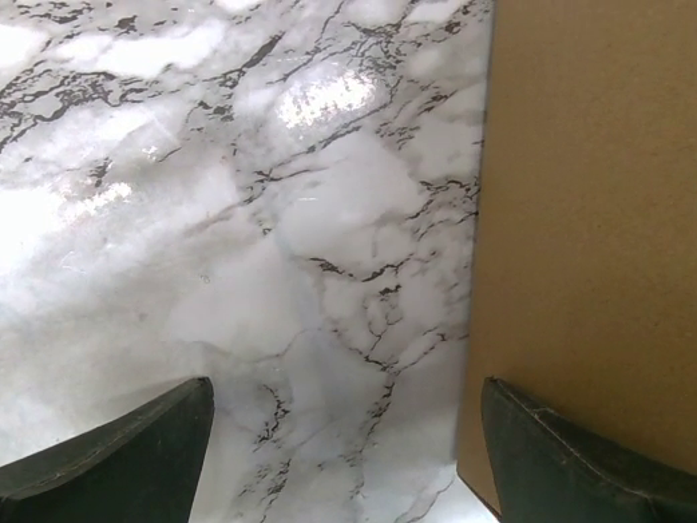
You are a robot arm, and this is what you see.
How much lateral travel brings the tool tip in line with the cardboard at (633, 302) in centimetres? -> 5.8 cm to the right
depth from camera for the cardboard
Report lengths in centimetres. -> ~10.1 cm
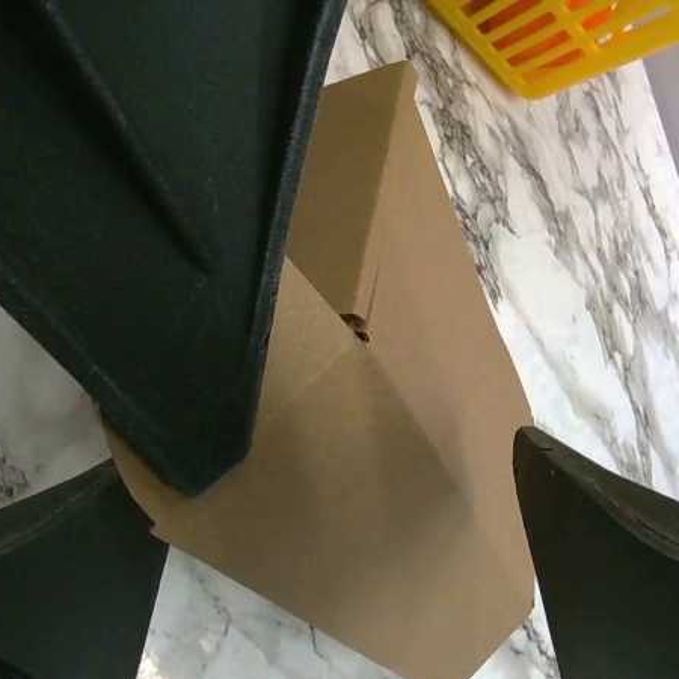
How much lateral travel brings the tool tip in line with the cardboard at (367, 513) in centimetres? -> 0.5 cm to the right
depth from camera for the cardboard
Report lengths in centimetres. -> ~13.2 cm
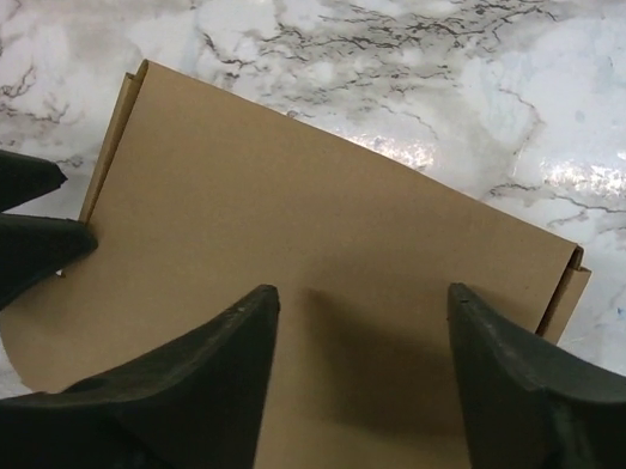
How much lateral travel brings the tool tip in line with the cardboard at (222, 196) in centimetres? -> 5.2 cm to the left
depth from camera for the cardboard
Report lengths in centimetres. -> ~17.2 cm
